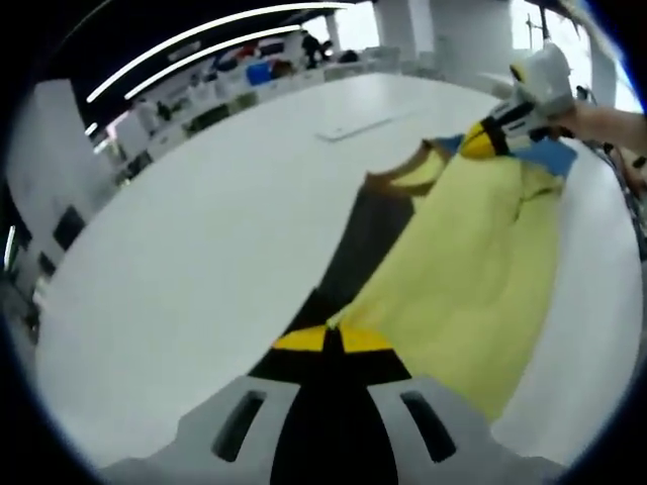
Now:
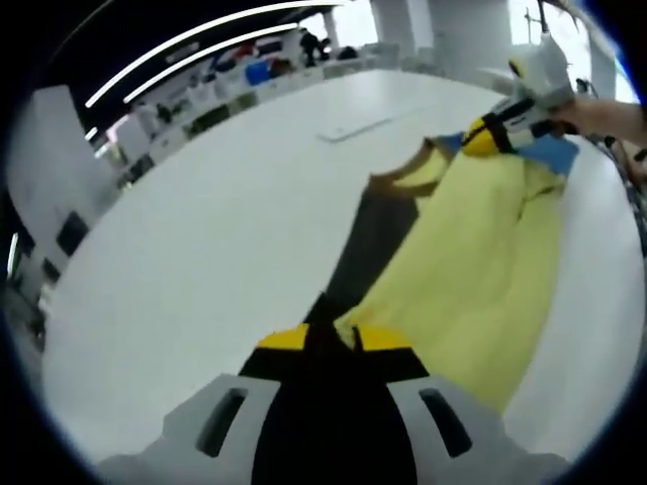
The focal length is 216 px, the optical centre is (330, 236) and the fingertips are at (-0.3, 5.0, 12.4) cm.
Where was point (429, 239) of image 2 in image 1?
[422, 237]
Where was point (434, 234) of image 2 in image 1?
[429, 233]
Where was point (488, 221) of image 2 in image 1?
[485, 222]
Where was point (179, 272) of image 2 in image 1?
[174, 265]
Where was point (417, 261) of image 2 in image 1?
[409, 257]
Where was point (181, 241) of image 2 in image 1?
[176, 236]
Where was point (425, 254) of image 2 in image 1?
[418, 250]
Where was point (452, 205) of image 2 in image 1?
[448, 205]
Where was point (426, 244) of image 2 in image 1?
[419, 241]
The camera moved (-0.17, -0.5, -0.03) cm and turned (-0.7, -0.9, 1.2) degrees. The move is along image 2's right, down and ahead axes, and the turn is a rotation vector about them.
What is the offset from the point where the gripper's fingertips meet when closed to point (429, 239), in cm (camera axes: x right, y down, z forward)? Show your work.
In image 1: (422, 237)
Lens distortion: small
Without the rotation = (422, 237) rotated by (0.7, 0.9, -1.2) degrees = (426, 232)
Parallax in y = 232 - 239 = -7 px, too small to triangulate
Depth ≈ 14.6 cm
Right of the camera ≈ 7.2 cm
Down from the camera ≈ 0.2 cm
Offset = (right, down, depth) - fingertips = (7.2, 0.2, 14.6) - (-0.3, 5.0, 12.4) = (7.5, -4.8, 2.2) cm
Between the fingers? no
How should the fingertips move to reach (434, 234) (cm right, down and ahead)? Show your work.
In image 1: (429, 233)
Lens distortion: small
Without the rotation = (429, 233) rotated by (0.7, 0.9, -1.2) degrees = (433, 228)
Parallax in y = 228 - 234 = -6 px, too small to triangulate
Depth ≈ 14.9 cm
Right of the camera ≈ 7.8 cm
Down from the camera ≈ -0.1 cm
Offset = (right, down, depth) - fingertips = (7.8, -0.1, 14.9) - (-0.3, 5.0, 12.4) = (8.1, -5.1, 2.5) cm
Between the fingers? no
